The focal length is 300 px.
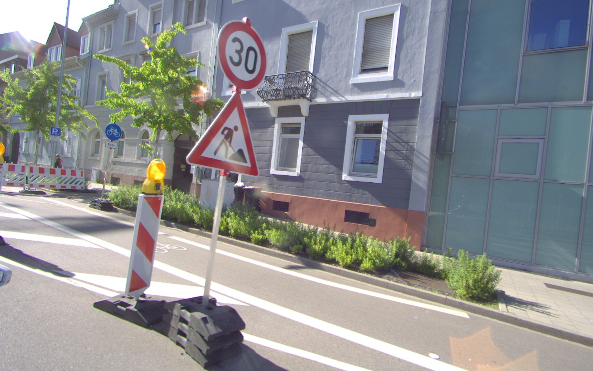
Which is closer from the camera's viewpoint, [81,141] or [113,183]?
[113,183]

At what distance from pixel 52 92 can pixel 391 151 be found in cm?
1767

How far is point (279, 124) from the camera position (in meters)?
13.0

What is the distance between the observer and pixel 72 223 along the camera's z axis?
7.58 meters

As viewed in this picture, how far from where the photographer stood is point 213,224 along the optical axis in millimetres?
8780

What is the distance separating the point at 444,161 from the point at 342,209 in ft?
12.2

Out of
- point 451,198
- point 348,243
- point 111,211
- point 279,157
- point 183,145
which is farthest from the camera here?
point 183,145

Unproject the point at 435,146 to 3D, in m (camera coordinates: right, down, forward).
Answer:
(4.47, -1.50, 9.93)

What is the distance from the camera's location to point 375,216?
1067cm

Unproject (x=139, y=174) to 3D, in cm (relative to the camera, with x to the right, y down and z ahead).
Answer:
(-943, -113, 1815)

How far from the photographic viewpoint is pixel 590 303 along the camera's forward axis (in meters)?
6.14

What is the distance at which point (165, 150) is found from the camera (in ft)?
56.2

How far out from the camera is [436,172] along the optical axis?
32.6 feet

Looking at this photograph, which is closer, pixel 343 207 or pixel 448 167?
pixel 448 167

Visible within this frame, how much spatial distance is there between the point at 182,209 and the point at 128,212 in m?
2.14

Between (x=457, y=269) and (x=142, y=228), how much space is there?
7.81m

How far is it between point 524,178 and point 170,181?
16.4 m

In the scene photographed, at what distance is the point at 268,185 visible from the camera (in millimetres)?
13129

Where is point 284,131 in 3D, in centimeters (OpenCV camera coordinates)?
(-58, -266, 1348)

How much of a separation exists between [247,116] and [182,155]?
16606 millimetres

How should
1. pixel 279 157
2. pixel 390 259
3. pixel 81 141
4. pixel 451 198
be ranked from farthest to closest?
pixel 81 141, pixel 279 157, pixel 451 198, pixel 390 259

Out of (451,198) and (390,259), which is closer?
(390,259)

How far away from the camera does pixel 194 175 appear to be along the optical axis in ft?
51.3
